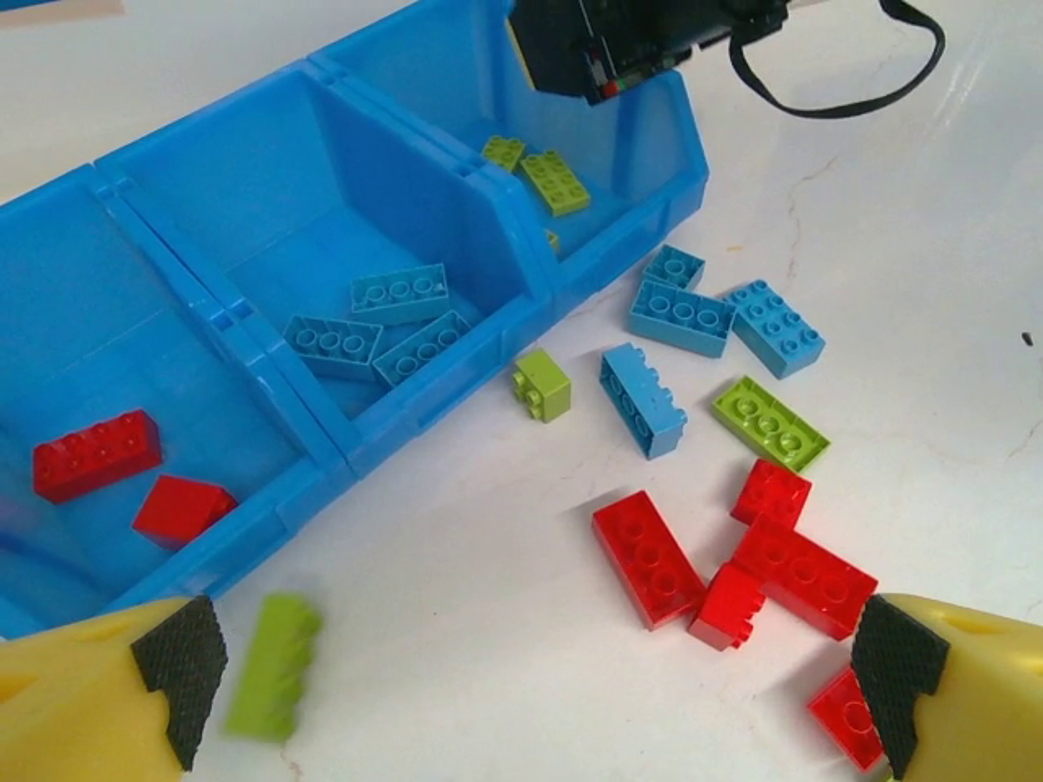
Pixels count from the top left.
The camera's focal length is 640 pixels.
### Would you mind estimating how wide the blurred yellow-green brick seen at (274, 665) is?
About 3.1 cm.

